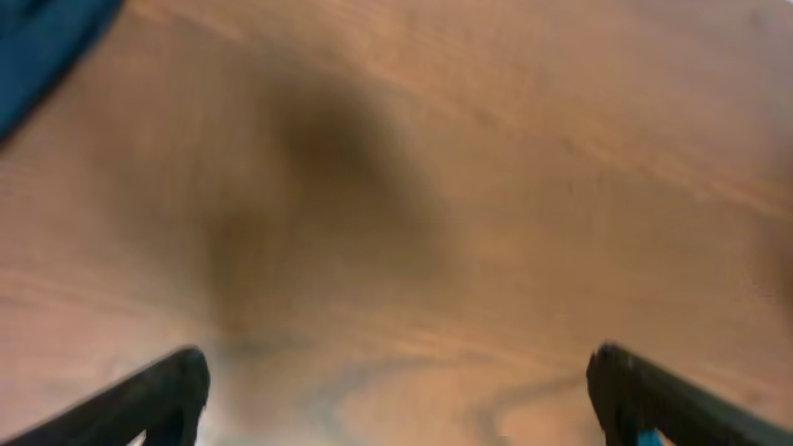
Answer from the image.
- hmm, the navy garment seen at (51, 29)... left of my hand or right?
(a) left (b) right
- a
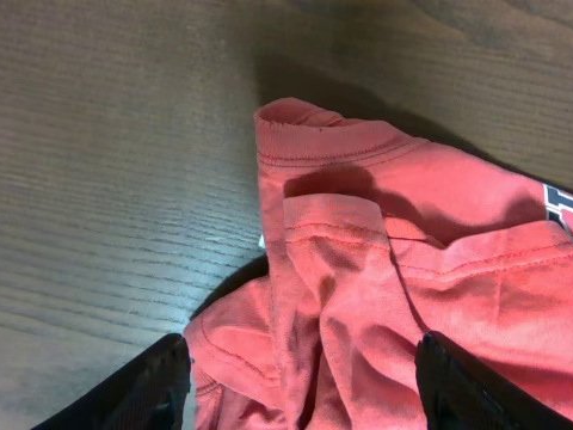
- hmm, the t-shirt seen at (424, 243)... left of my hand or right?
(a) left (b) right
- b
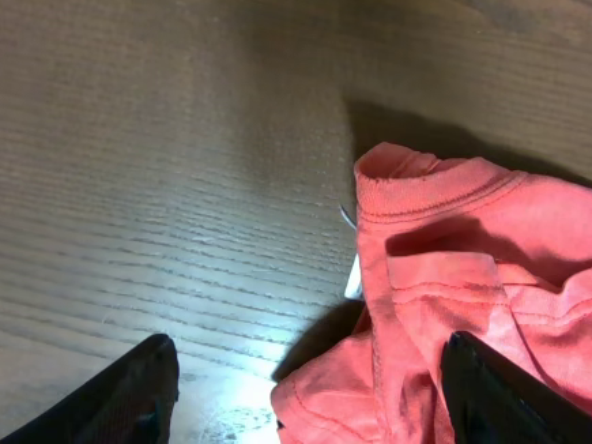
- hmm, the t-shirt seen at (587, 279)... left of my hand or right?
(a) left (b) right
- b
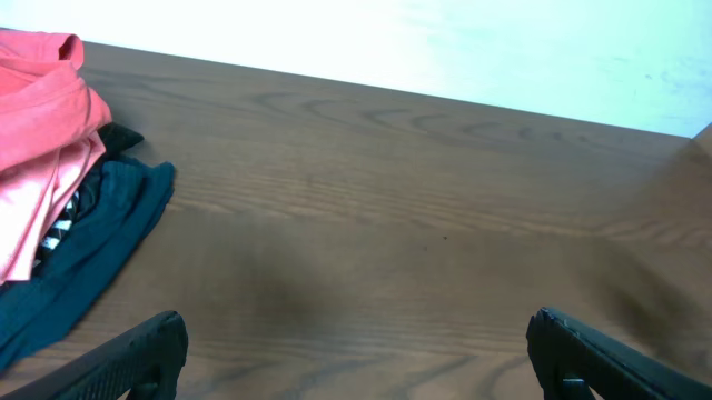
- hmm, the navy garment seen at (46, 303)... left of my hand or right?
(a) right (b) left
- b
